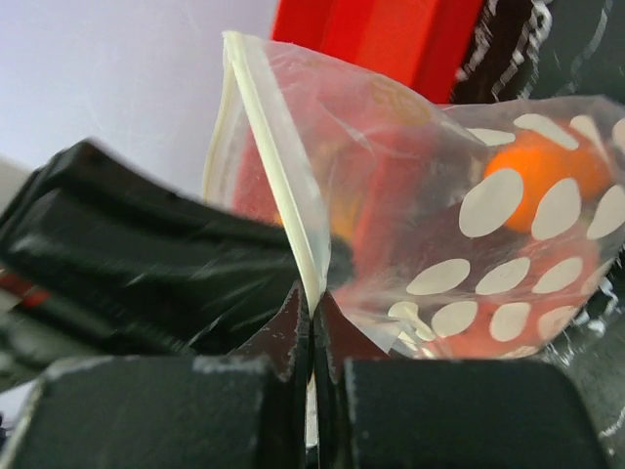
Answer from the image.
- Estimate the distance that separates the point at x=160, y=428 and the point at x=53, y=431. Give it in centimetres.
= 0.8
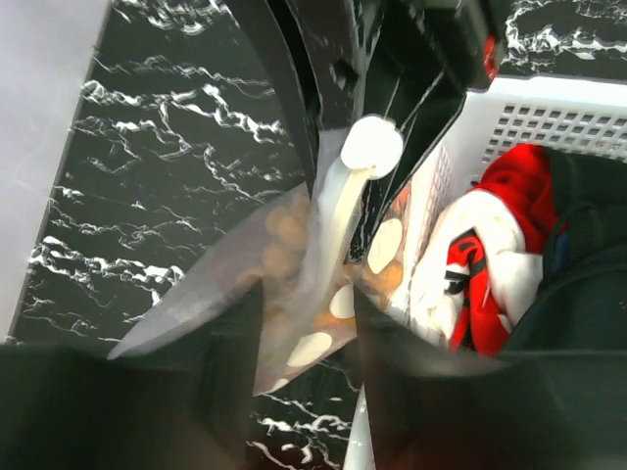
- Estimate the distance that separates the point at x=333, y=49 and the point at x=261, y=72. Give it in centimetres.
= 36.6
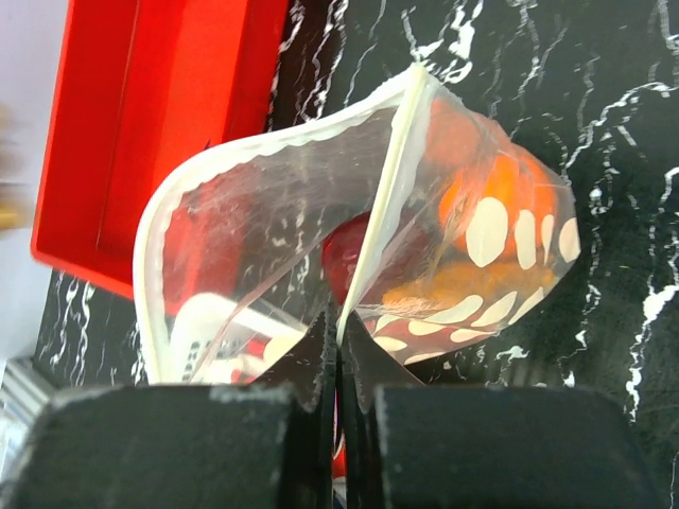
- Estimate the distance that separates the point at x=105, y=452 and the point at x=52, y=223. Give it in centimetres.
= 59.7
